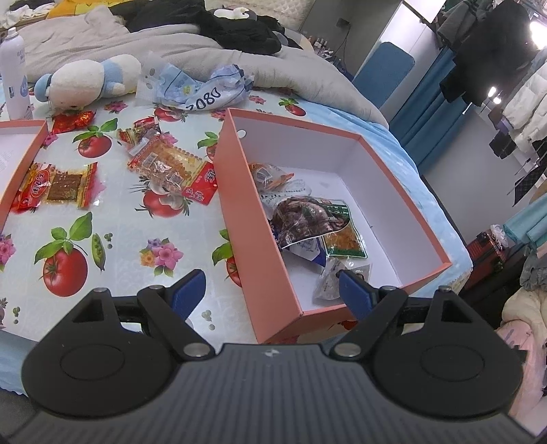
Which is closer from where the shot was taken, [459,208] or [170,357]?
[170,357]

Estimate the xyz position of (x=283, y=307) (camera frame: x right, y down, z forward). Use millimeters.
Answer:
(10, 85, 222)

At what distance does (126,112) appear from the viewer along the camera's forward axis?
17.90 inches

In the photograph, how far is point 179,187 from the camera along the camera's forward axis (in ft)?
1.302

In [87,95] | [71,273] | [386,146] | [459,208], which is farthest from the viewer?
[459,208]

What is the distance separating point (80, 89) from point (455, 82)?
163.6 cm

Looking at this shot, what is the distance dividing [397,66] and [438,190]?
122.7cm

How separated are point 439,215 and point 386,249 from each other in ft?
1.326

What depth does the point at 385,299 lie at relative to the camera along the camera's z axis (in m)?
0.089

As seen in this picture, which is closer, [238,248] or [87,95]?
[238,248]

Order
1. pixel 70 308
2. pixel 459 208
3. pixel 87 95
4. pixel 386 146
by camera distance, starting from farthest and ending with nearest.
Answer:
pixel 459 208
pixel 386 146
pixel 87 95
pixel 70 308

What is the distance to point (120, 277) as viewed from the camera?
0.267 m

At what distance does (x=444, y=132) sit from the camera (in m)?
1.794

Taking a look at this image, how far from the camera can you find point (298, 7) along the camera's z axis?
148.5 centimetres

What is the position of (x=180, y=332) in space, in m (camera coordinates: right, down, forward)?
(-0.027, 0.035, 0.066)

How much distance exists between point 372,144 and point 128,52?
31.29 inches

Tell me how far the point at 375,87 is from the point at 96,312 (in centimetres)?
196.6

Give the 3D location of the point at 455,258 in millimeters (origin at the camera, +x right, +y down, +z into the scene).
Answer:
(532, 126, 598)

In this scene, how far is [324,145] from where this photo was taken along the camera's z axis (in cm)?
51.2

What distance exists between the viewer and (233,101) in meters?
0.580

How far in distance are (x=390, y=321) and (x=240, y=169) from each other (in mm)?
275

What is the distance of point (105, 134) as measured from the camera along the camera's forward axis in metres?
0.397

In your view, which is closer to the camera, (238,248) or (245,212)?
(245,212)
